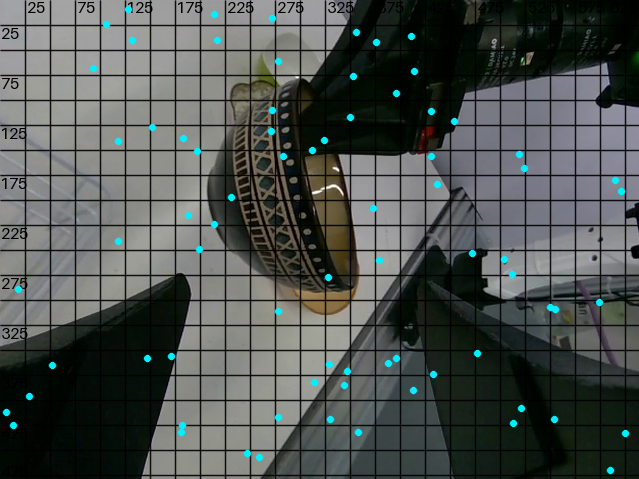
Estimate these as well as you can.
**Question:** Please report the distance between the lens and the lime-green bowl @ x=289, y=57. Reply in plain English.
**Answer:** In camera coordinates, the lime-green bowl @ x=289, y=57 has a depth of 0.572 m.

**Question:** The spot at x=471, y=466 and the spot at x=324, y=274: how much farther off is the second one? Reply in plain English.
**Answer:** The depth of the spot at x=324, y=274 minus the depth of the spot at x=471, y=466 comes out to 0.082 m.

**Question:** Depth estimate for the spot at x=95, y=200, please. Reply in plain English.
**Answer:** The spot at x=95, y=200 lies at roughly 0.405 m from the camera.

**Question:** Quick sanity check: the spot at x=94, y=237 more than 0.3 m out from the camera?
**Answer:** Yes

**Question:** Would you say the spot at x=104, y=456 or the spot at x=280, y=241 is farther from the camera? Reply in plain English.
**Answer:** In terms of distance to the camera, between the spot at x=104, y=456 and the spot at x=280, y=241 the larger belongs to the spot at x=280, y=241.

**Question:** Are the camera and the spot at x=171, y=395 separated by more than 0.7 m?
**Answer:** No

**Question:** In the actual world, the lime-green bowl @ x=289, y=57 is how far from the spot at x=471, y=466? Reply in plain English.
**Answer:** The vector from the lime-green bowl @ x=289, y=57 to the spot at x=471, y=466 has a length of 0.577 m.

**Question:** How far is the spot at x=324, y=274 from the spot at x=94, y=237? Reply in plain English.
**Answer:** The Euclidean distance from the spot at x=324, y=274 to the spot at x=94, y=237 measures 0.316 m.

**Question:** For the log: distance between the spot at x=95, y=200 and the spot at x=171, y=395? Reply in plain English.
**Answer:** The direct distance between the spot at x=95, y=200 and the spot at x=171, y=395 works out to 0.216 m.

